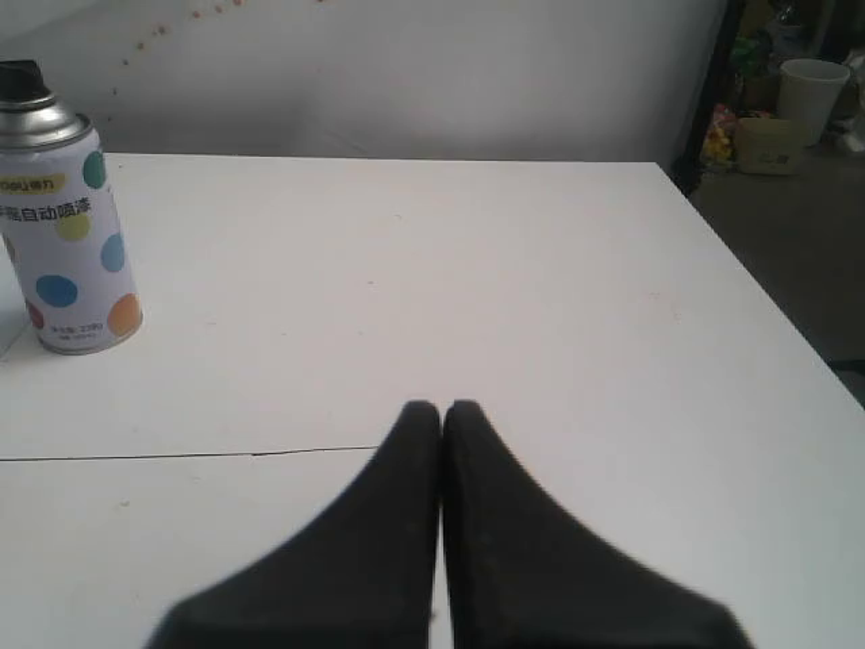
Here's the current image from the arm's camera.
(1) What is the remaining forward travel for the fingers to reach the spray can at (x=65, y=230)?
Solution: about 253 mm
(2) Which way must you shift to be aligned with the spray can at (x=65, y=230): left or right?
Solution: left
